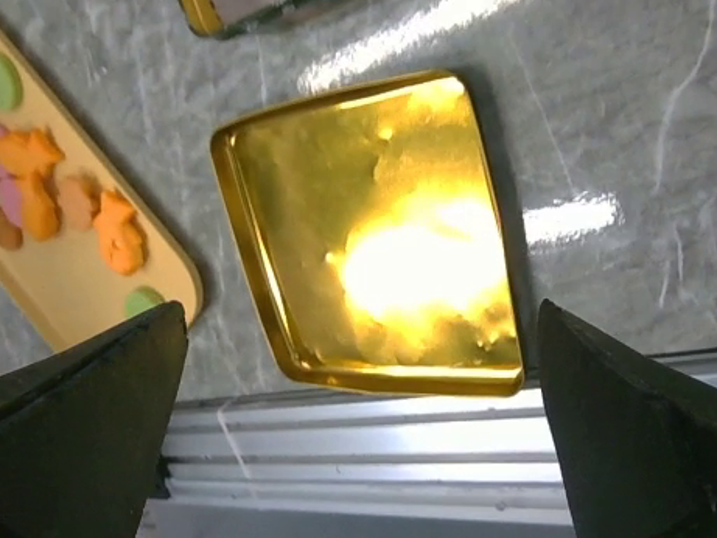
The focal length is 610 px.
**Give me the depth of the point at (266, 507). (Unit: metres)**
Roughly 0.502 m

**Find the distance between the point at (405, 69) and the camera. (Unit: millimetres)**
Roughly 305 mm

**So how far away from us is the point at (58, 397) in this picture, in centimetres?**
Roughly 9.4 cm

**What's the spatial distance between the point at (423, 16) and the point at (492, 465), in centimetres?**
Roughly 25.7 cm

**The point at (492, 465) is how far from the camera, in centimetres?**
Roughly 36.8 cm

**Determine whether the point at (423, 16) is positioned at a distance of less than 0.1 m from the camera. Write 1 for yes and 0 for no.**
0

